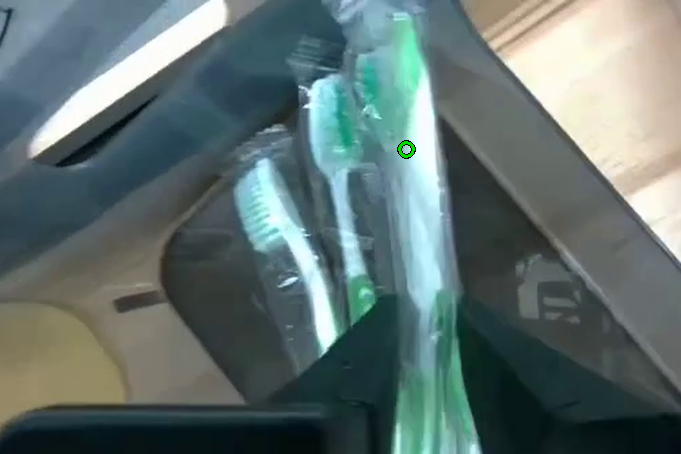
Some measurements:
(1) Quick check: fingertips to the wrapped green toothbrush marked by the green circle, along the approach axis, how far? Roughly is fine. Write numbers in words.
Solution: Two centimetres
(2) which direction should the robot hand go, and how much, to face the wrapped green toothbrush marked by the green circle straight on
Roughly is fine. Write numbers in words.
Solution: Left one centimetre / up four centimetres
